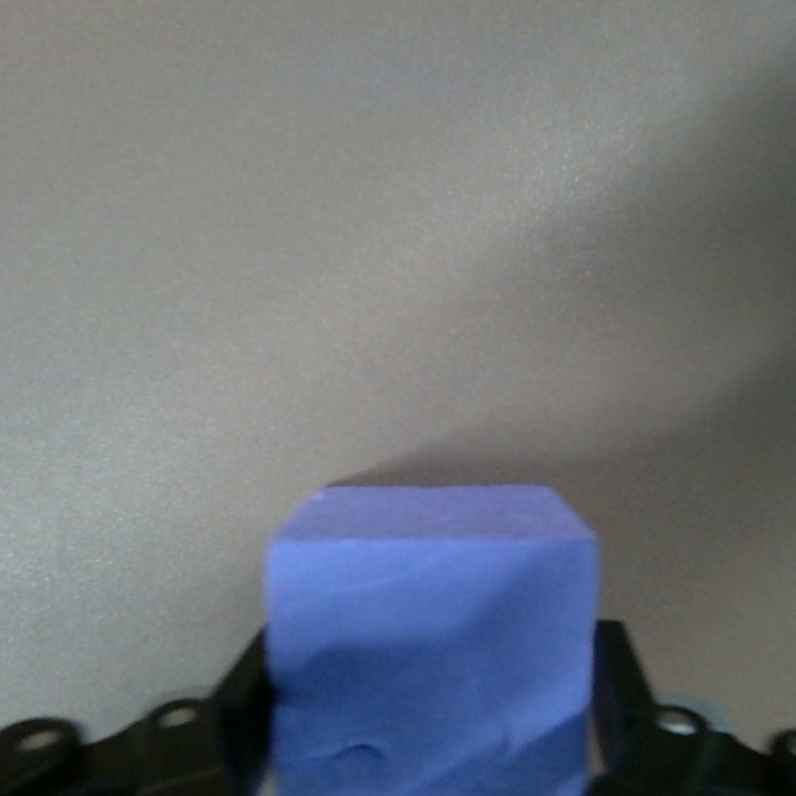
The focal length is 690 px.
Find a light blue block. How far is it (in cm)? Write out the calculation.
Pixel: (430, 631)
Opposite edges: (269, 656), (590, 656)
Size in pixels = 590 - 269 = 321 px
Real size: about 6.0 cm
Distance = focal length * real size / size in pixels = 690 * 6.0 / 321 = 12.9 cm
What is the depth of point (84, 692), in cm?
17.4
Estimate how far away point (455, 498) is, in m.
0.16
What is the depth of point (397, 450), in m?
0.18
